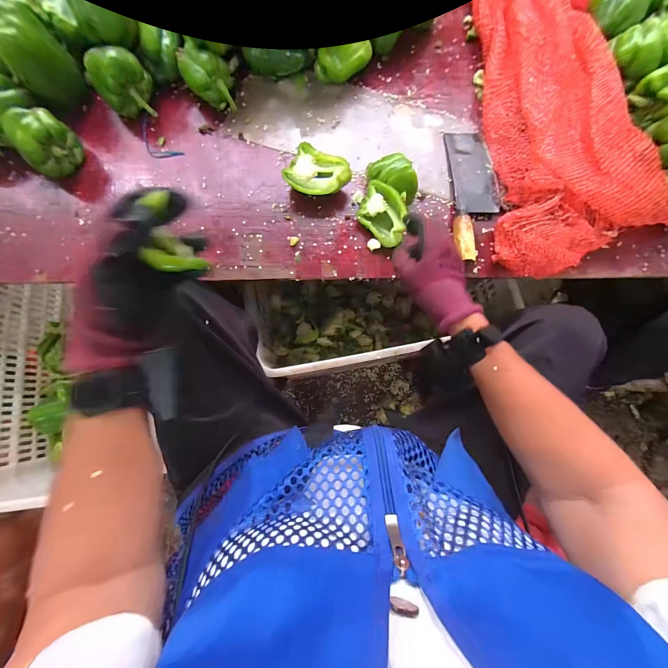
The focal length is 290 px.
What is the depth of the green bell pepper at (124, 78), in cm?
49.6
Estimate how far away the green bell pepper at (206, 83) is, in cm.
50.7
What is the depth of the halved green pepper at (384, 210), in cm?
47.4
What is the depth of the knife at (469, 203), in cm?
49.4
